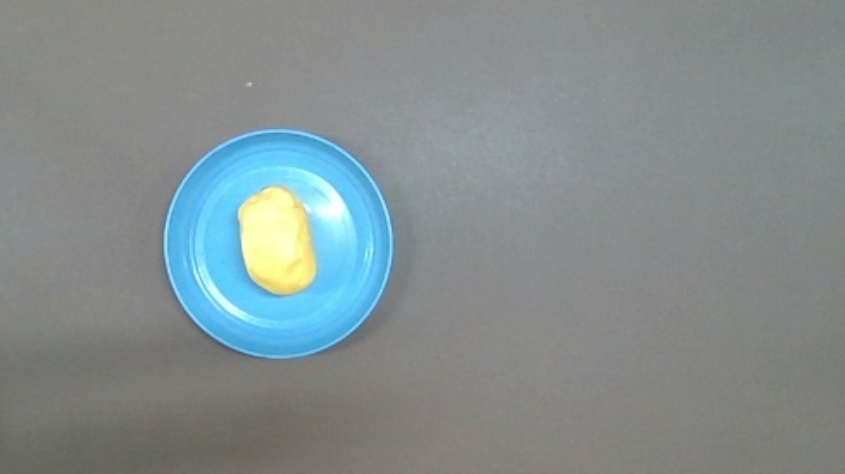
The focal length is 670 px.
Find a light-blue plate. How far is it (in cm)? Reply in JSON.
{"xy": [262, 324], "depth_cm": 59.4}
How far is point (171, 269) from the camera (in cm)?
57.6
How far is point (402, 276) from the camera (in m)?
0.600
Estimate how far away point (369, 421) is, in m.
0.608
